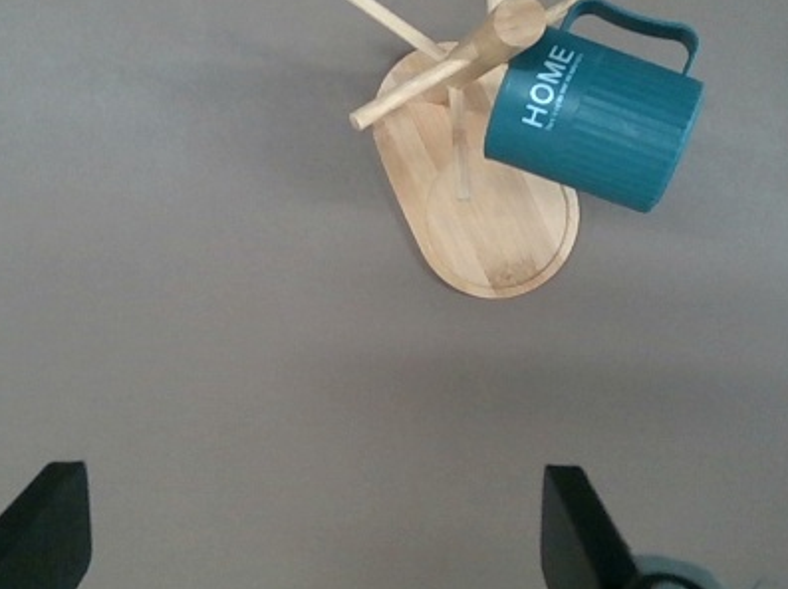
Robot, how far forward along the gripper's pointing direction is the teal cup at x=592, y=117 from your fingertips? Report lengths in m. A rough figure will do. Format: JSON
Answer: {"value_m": 0.24}
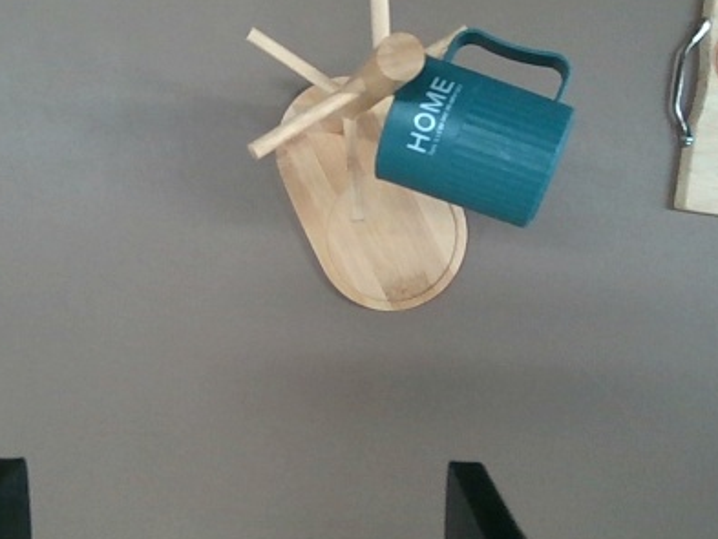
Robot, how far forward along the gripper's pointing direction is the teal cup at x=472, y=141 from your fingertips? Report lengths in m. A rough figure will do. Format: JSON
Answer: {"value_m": 0.24}
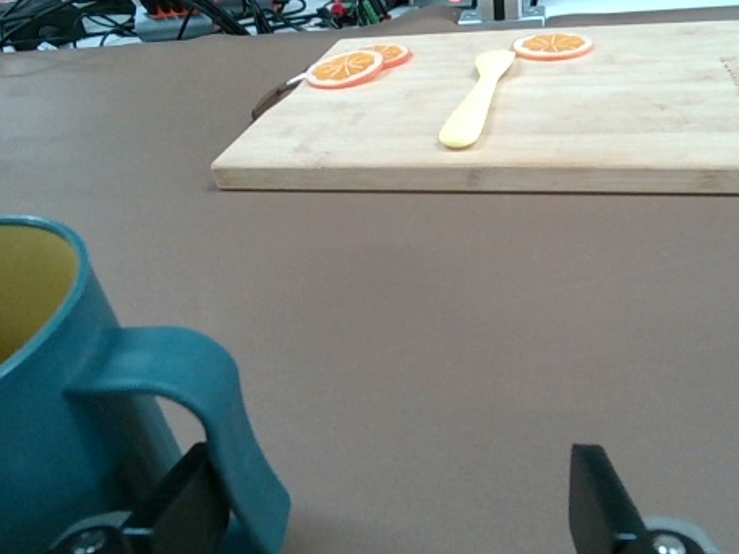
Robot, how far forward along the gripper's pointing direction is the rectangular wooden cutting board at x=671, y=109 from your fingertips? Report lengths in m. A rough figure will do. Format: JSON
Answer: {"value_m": 0.21}
